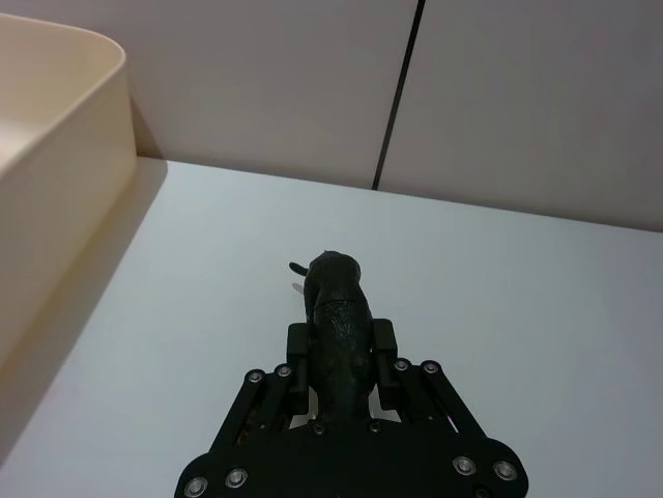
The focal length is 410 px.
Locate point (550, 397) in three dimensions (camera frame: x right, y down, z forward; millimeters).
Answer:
(110, 75, 204)

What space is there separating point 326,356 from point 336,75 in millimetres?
198

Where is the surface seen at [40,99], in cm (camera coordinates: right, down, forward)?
(-19.7, -10.1, 27.1)

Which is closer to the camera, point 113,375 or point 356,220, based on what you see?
point 113,375

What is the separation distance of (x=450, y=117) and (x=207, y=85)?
0.564 feet

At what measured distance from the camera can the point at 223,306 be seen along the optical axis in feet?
0.688

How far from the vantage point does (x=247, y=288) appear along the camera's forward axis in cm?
22.0

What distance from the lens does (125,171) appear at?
24.0 cm

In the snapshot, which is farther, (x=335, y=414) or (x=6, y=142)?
(x=6, y=142)

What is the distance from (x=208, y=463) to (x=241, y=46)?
247 millimetres

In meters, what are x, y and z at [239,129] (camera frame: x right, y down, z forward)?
(-0.070, -0.089, 0.301)

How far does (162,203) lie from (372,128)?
15.5 centimetres

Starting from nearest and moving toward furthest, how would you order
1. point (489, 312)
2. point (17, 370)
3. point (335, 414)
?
point (335, 414)
point (17, 370)
point (489, 312)

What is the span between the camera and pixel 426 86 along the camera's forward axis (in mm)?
277

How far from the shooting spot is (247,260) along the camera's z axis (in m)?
0.233

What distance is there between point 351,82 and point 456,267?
0.143 m

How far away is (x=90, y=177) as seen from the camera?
0.199 metres

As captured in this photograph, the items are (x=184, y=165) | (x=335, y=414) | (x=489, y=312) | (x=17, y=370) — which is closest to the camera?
(x=335, y=414)

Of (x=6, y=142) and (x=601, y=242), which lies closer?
(x=6, y=142)

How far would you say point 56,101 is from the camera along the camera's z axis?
272 mm

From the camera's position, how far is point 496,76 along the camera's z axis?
0.270 m

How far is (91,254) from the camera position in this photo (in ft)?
0.710

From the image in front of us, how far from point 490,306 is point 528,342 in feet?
0.094
